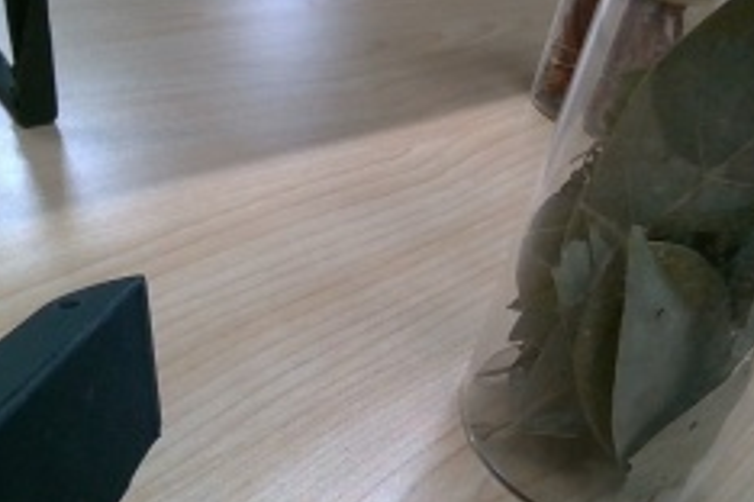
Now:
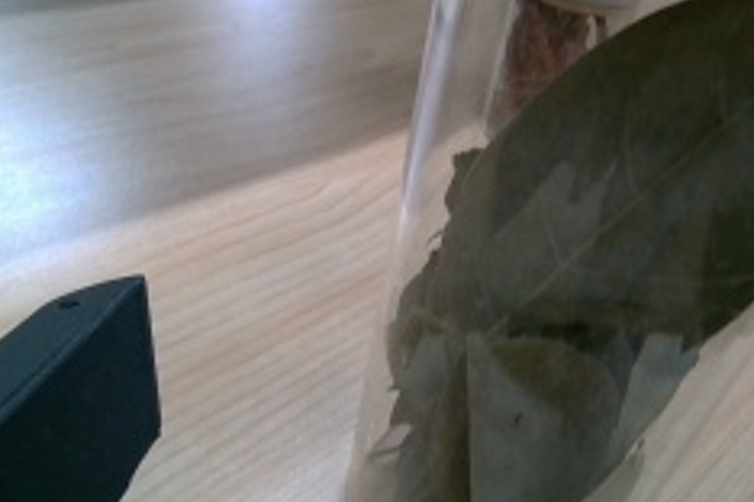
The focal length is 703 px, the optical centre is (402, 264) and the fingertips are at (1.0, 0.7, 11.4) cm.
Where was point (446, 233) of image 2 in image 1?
[598, 150]
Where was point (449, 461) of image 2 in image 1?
[595, 350]
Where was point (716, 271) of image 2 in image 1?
out of view
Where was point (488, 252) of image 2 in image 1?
[638, 165]
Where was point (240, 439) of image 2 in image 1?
[359, 356]
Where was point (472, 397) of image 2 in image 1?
[628, 284]
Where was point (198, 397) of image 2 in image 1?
[317, 318]
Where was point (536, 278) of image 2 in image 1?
[681, 189]
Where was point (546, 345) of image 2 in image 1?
[683, 251]
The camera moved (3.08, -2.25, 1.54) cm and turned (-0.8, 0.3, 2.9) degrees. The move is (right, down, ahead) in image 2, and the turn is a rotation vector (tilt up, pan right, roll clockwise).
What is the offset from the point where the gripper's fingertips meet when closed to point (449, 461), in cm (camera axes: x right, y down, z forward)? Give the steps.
Same point in image 1: (595, 350)
Lens distortion: small
Corrected for the turn = (595, 350) rotated by (0.8, -0.3, -2.9) degrees = (595, 330)
Shift in x = 595 - 449 = 146 px
Pixels from centre = 595 - 402 = 193 px
Depth = (focal length * move right - pixels from centre * move ahead) / shift = (703 * 3.08 - 193 * 1.54) / 146 = (2165.24 - 297.22) / 146 = 1868.02 / 146 = 12.8 cm
Right of the camera = (x - centre x) * depth / focal length = (449 - 402) * 12.8 / 703 = 0.9 cm
Down from the camera = (y - centre y) * depth / focal length = (461 - 264) * 12.8 / 703 = 3.6 cm
From the fingertips = (right, down, depth) - fingertips = (0.9, 3.6, 12.8) - (1.0, 0.7, 11.4) = (-0.1, 2.9, 1.4) cm
Is that point where the fingertips would close? no
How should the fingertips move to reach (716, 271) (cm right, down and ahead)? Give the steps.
Same point in image 1: out of view, so can't triangulate
Depth by eye ~ 9.4 cm
Right of the camera = (x - centre x) * depth / focal length = (716 - 402) * 9.4 / 703 = 4.2 cm
Down from the camera = (y - centre y) * depth / focal length = (271 - 264) * 9.4 / 703 = 0.1 cm
From the fingertips = (right, down, depth) - fingertips = (4.2, 0.1, 9.4) - (1.0, 0.7, 11.4) = (3.2, -0.6, -2.0) cm
Is that point where the fingertips would close? maybe
